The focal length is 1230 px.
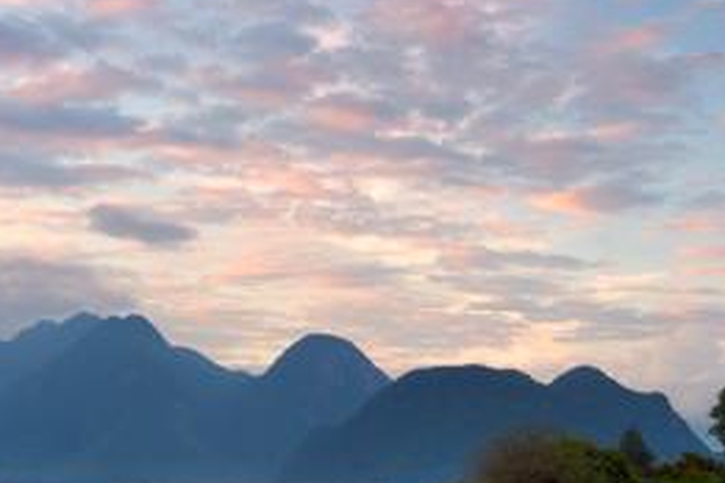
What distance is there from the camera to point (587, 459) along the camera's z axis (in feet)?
195

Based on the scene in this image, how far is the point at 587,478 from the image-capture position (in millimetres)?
58732

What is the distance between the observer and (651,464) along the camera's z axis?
239 feet

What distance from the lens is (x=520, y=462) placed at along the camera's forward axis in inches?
2310

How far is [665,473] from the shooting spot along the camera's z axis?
65.5 meters

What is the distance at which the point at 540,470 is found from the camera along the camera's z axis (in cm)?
5799
